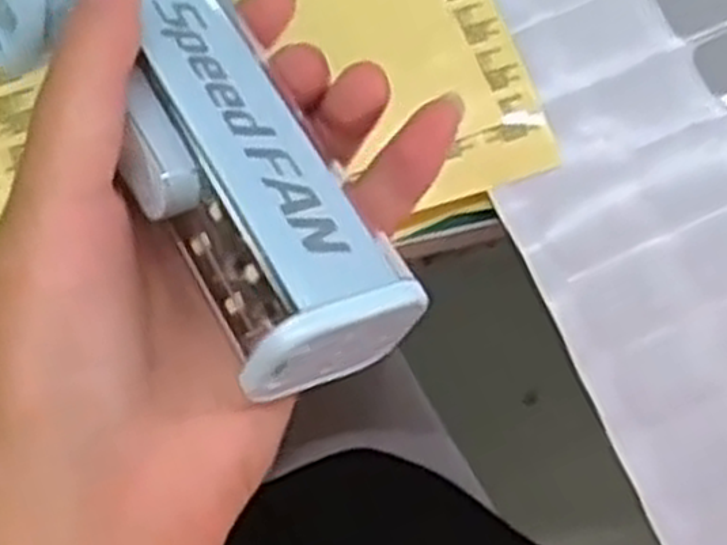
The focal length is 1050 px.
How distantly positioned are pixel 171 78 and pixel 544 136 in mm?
156

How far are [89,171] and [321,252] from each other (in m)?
0.05

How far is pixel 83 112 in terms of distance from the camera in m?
0.21

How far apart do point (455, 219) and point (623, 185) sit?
52 millimetres

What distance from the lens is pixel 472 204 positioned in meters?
0.34

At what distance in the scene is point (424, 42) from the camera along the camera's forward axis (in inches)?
13.57

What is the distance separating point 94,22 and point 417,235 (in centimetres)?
15.8

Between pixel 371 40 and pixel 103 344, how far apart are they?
0.595 feet

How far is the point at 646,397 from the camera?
0.33 m

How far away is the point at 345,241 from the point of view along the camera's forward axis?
21.5cm

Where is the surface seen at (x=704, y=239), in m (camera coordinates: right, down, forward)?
(0.102, -0.010, 0.345)

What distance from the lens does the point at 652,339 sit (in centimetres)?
33.6

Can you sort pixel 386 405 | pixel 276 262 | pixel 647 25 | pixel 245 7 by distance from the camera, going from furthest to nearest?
pixel 386 405 > pixel 647 25 > pixel 245 7 > pixel 276 262

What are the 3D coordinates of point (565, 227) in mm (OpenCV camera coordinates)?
(60, -14, 339)

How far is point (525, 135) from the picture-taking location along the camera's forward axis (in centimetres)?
34.4

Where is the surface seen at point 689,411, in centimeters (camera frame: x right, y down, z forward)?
(9.6, 4.2, 33.7)

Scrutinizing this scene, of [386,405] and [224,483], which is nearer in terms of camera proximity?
[224,483]

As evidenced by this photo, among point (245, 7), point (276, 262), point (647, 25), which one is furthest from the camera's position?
point (647, 25)

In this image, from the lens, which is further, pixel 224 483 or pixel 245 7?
pixel 245 7

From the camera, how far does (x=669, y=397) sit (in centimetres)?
33.6

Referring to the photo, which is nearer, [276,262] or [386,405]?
[276,262]

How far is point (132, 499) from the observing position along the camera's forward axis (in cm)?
19.5

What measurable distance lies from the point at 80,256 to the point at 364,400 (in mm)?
338
